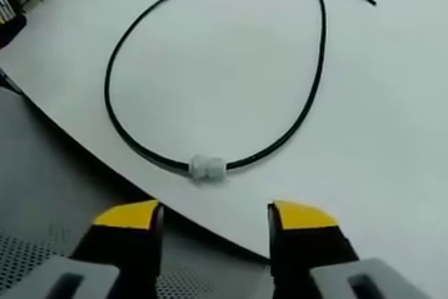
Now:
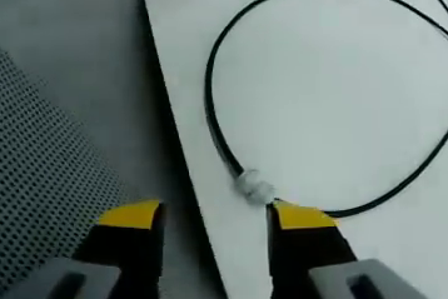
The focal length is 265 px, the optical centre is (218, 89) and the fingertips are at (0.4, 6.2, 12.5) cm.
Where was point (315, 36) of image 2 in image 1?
[178, 40]
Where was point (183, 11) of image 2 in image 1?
[65, 89]
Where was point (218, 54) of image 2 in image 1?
[111, 97]
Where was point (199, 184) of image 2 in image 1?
[164, 197]
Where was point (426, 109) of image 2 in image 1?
[293, 34]
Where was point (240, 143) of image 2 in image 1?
[170, 146]
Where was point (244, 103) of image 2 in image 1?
[153, 120]
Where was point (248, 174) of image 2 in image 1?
[193, 163]
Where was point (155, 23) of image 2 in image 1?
[47, 109]
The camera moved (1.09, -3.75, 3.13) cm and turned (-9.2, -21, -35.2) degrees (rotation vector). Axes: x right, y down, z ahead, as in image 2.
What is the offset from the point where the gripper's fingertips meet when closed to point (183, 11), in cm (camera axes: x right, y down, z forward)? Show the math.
In image 1: (65, 89)
Lens distortion: too large to triangulate
Estimated depth ≈ 32.6 cm
Right of the camera ≈ -4.5 cm
Down from the camera ≈ -9.9 cm
From the fingertips = (right, down, depth) − fingertips = (-4.5, -9.9, 32.6) − (0.4, 6.2, 12.5) = (-4.9, -16.1, 20.1) cm
Between the fingers? no
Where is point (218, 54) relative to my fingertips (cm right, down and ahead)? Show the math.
In image 1: (111, 97)
Lens distortion: too large to triangulate
Estimated depth ≈ 28.4 cm
Right of the camera = (x − centre x) × depth / focal length = (218 − 218) × 28.4 / 265 = 0.0 cm
Down from the camera = (y − centre y) × depth / focal length = (54 − 89) × 28.4 / 265 = -3.8 cm
From the fingertips = (right, down, depth) − fingertips = (0.0, -3.8, 28.4) − (0.4, 6.2, 12.5) = (-0.4, -10.0, 15.9) cm
Between the fingers? no
